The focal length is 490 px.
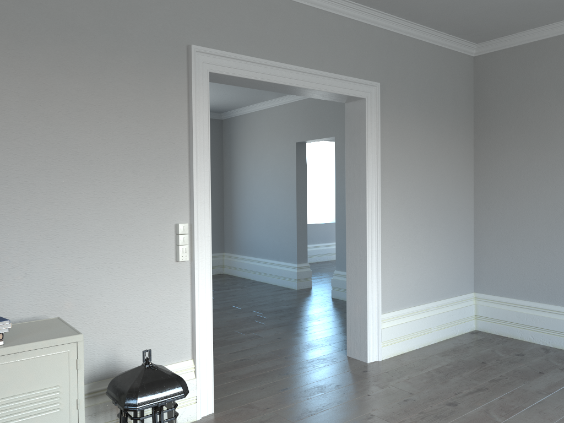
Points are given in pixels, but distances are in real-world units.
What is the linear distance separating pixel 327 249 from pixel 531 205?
5.79 metres

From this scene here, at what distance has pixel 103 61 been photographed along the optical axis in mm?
2560

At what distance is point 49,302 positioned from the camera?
2.41 meters

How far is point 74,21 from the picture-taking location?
247cm

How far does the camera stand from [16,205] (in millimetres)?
2319

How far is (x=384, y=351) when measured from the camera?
3914mm

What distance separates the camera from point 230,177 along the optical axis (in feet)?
27.1

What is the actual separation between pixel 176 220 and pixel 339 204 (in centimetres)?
366

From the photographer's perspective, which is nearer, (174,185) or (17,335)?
(17,335)

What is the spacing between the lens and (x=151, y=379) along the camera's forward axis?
7.29 feet

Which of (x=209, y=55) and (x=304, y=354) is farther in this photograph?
(x=304, y=354)

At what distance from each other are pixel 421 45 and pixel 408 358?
2639 millimetres

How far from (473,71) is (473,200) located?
4.10 feet

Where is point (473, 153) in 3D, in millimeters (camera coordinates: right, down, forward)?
(1864, -535, 4757)

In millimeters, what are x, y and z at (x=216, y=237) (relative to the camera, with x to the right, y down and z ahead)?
(-1127, 502, 8362)

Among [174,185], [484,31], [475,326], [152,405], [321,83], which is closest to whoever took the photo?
[152,405]

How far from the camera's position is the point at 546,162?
422cm

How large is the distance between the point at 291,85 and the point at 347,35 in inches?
28.4

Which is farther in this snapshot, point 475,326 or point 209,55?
point 475,326

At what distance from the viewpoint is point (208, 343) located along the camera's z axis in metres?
2.95

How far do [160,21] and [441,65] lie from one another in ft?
8.90

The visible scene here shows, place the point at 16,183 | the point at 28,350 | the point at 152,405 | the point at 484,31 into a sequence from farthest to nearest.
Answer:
the point at 484,31 → the point at 16,183 → the point at 152,405 → the point at 28,350

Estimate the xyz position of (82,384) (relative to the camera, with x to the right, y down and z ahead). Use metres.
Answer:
(-0.82, 0.73, 2.01)
